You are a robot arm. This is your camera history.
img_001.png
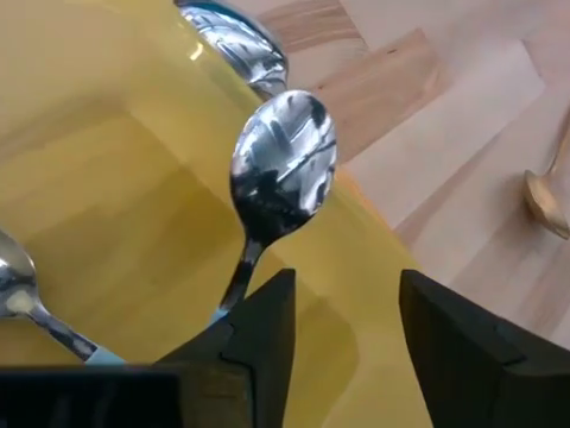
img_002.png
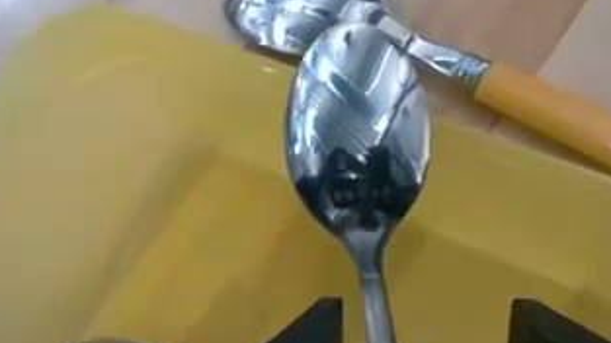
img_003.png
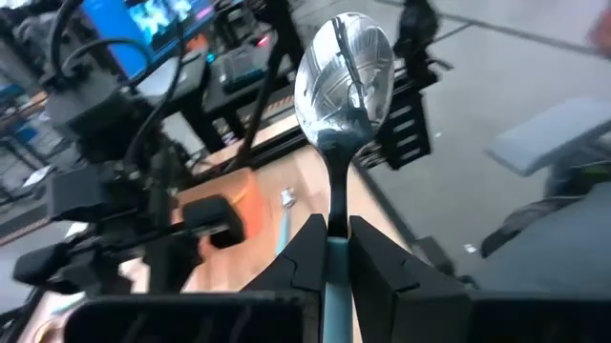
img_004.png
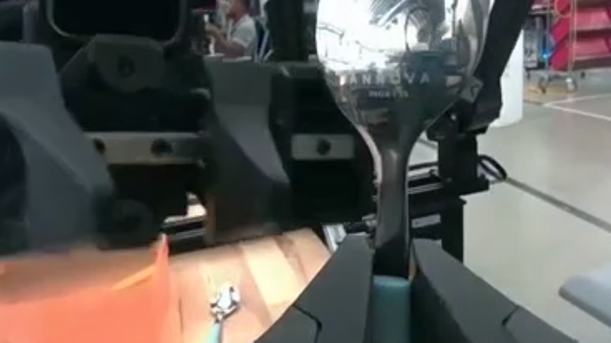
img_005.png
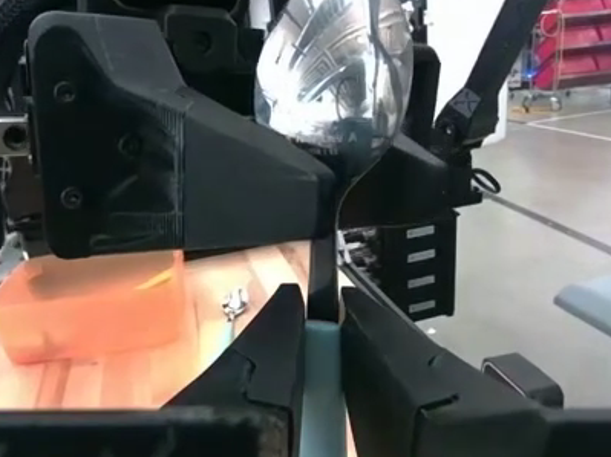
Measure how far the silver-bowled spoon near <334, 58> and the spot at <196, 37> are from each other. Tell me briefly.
Around 0.085 metres, point to point.
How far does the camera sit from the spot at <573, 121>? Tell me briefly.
I'd estimate 5.028 metres.
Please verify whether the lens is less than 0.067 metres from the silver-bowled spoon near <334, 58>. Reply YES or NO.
NO
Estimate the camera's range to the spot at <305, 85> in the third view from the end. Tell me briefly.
Roughly 0.092 metres.
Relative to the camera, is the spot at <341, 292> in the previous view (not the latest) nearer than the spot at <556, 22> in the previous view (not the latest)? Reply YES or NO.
YES
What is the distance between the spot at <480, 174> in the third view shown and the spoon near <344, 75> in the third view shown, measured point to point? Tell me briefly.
It comes to 1.722 metres.
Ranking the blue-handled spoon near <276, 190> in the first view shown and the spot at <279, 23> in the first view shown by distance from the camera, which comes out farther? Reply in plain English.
The spot at <279, 23> in the first view shown, I'd say.
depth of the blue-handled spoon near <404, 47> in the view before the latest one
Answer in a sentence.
The camera is 0.086 metres from the blue-handled spoon near <404, 47> in the view before the latest one.
